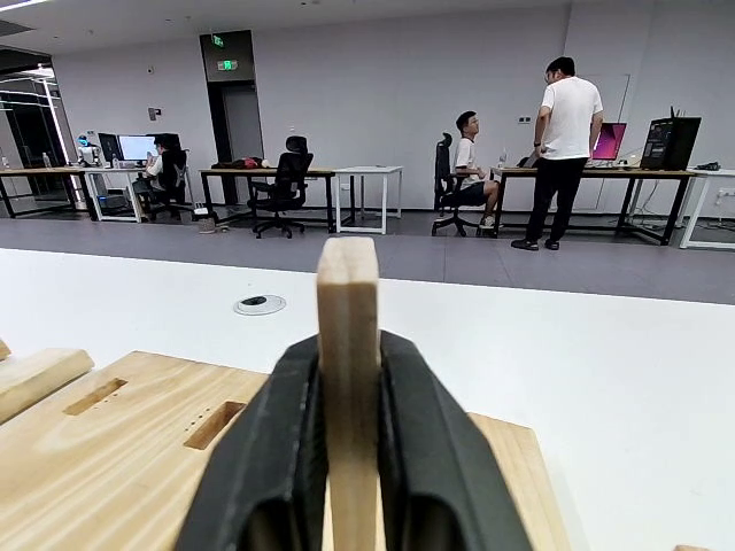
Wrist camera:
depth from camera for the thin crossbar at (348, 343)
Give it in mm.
It's roughly 71 millimetres from the lens.

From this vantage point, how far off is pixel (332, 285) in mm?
The camera is 68 millimetres from pixel (332, 285).

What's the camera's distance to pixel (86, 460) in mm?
The camera is 139 millimetres from pixel (86, 460).

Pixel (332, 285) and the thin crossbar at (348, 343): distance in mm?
Straight line: 13 millimetres.

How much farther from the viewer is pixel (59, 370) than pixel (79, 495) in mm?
It's 72 millimetres farther away.

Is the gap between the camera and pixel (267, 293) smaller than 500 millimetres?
yes

